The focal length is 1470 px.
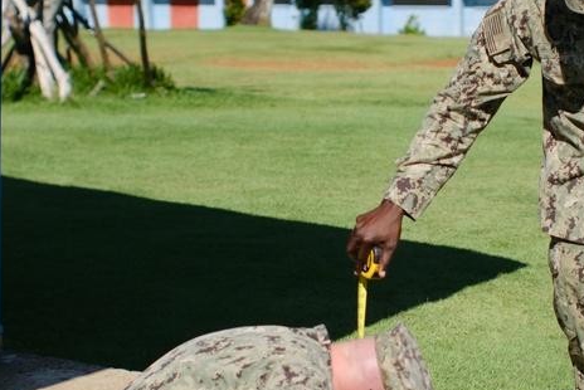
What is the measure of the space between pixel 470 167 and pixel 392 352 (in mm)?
9075

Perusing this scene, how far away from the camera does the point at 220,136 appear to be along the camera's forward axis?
571 inches

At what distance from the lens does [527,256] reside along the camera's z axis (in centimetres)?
891

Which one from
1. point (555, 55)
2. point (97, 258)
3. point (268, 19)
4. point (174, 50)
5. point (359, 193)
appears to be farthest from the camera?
point (268, 19)

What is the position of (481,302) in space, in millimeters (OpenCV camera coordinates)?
(1000, 567, 7696)

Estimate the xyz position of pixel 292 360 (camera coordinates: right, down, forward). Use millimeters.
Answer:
(1, 384, 3397)

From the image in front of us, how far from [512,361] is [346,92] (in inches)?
527

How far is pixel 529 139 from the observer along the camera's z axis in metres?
14.2

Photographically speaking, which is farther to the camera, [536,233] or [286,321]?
[536,233]

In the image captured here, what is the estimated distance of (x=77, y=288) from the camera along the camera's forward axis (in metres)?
8.17

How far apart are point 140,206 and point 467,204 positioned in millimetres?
2381

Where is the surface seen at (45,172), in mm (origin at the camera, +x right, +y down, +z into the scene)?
(-2067, -181, 12537)

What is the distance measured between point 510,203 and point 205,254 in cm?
279

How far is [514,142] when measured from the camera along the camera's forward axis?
1393 cm

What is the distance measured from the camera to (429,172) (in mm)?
4536

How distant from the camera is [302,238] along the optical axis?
9450 millimetres

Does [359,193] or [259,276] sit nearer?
[259,276]

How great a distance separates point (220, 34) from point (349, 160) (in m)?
22.8

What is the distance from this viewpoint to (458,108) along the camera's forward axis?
180 inches

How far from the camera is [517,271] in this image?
27.8 ft

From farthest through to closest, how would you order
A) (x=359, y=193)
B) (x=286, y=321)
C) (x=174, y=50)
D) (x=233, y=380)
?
(x=174, y=50) → (x=359, y=193) → (x=286, y=321) → (x=233, y=380)

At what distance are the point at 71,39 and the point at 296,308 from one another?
13.0 m
